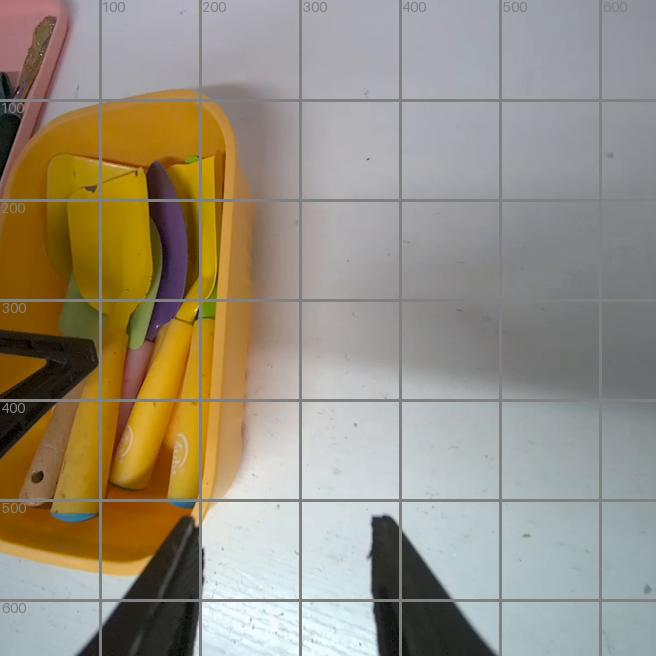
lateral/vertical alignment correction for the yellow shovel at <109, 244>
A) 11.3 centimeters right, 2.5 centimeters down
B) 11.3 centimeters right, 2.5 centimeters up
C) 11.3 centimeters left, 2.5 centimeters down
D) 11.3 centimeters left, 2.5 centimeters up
D)

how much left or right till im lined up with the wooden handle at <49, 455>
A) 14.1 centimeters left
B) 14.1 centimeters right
A)

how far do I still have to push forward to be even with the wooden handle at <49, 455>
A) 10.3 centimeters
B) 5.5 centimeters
A)

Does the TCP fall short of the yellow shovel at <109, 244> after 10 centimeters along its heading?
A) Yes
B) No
A)

